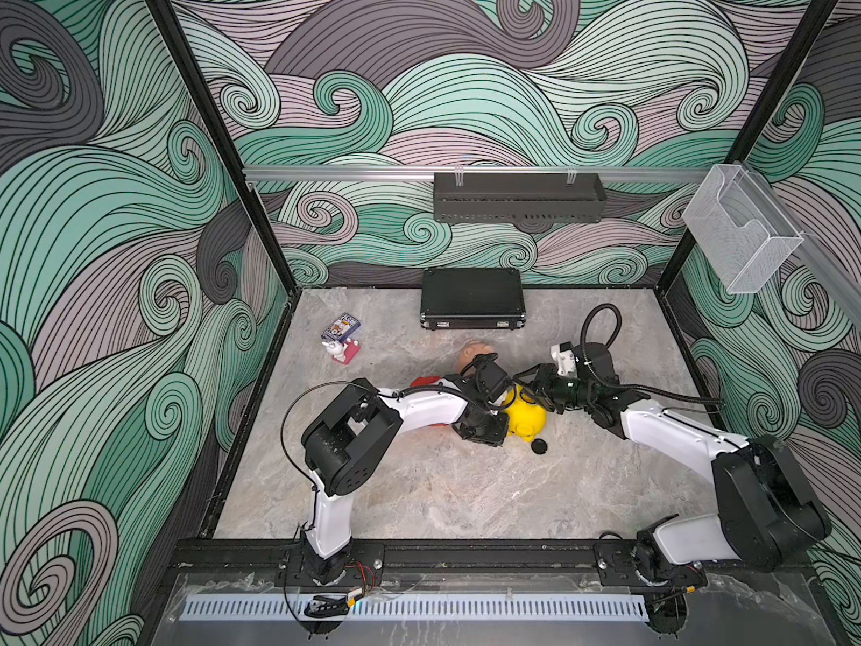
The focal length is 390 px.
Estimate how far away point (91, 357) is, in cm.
59.9
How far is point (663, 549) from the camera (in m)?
0.628
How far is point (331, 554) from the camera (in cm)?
62.7
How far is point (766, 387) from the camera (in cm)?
87.2
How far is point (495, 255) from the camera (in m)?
1.196
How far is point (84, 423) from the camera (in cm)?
59.0
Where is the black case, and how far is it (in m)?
(460, 298), 1.164 m
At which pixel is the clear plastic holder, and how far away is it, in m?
(735, 227), 0.817 m
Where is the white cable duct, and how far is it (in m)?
(367, 608), 0.710 m
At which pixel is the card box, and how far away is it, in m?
(345, 324), 1.122 m
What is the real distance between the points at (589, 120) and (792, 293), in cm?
56.2
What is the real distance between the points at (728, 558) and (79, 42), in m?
1.171
